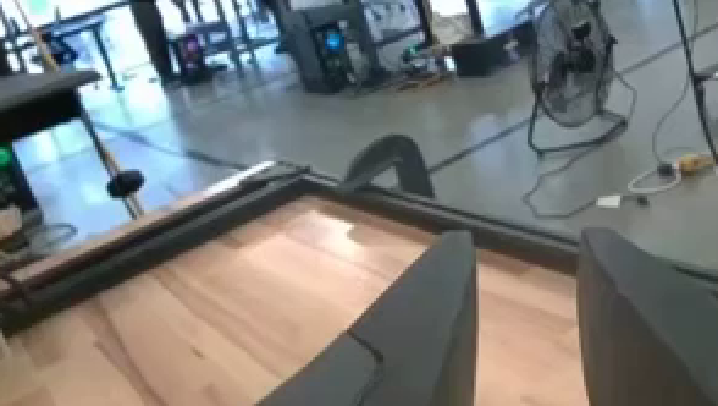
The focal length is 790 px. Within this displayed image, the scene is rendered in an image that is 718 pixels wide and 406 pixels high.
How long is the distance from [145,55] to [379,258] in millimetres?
5373

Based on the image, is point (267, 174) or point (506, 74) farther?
point (506, 74)

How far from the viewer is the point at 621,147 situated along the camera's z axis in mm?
3131

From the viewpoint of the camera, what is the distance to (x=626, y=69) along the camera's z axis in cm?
406.8

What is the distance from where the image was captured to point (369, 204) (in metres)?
0.748

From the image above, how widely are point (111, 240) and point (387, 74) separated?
4627mm

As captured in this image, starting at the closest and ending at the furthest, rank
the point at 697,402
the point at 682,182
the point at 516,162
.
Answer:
the point at 697,402, the point at 682,182, the point at 516,162

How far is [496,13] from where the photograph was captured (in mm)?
5099

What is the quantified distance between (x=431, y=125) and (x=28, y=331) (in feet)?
11.638

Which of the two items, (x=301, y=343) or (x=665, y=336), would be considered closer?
(x=665, y=336)

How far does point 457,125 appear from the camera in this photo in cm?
403.0

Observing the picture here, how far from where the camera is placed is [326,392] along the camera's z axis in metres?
0.065

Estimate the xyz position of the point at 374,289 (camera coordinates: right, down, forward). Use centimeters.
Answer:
(1.4, 6.3, 60.4)

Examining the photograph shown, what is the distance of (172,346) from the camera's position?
62.3 centimetres

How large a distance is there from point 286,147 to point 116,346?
13.142ft

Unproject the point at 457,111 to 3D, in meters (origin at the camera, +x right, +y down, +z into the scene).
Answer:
(0.550, -0.506, 4.318)

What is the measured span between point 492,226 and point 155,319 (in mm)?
283

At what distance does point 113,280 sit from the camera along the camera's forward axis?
0.779m

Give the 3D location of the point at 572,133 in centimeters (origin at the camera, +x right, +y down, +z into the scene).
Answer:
(96.0, -31.2, 346.8)

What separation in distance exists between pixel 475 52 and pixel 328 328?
4.430 metres

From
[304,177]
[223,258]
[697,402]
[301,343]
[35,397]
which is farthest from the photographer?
[304,177]

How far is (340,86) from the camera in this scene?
5.533 m
